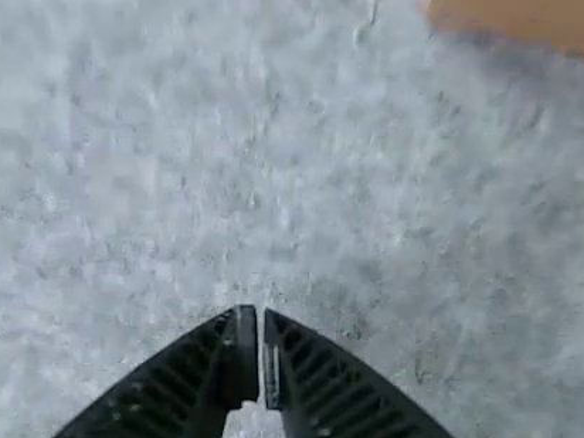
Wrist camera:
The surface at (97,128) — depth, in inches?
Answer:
7.7 inches or so.
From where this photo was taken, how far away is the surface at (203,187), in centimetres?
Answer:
19.3 centimetres.
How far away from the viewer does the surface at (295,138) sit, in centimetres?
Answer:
19.8 centimetres, roughly.
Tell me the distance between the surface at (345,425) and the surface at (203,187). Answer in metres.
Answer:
roughly 0.111 metres
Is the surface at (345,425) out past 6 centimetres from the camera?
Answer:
Yes
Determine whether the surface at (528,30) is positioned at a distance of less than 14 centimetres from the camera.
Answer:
No
